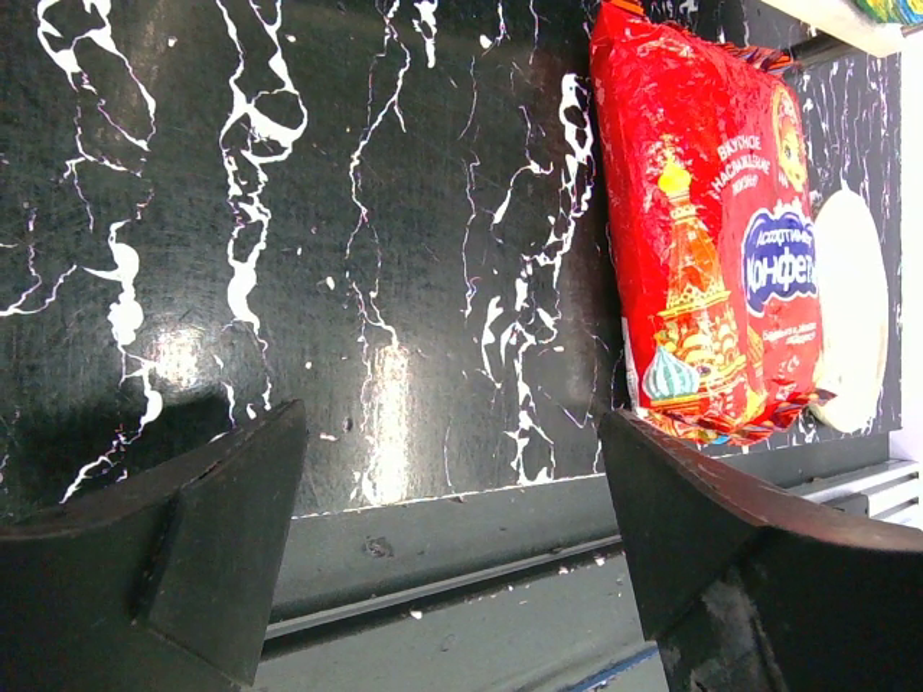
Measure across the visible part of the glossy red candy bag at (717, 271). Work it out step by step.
Actual size: about 21.0 cm
Opposite edges: (688, 33), (738, 442)
Size in pixels = sqrt((738 - 688)^2 + (442 - 33)^2) = 412 px
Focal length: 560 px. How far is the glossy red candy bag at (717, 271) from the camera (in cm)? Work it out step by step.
Depth = focal length * actual size / size in pixels = 560 * 21.0 / 412 = 28.5 cm
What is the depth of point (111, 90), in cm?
15.7
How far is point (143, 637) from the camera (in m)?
0.070
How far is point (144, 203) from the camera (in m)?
0.162
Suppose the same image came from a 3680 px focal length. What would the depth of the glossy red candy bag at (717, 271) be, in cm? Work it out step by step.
Depth = focal length * actual size / size in pixels = 3680 * 21.0 / 412 = 187.6 cm
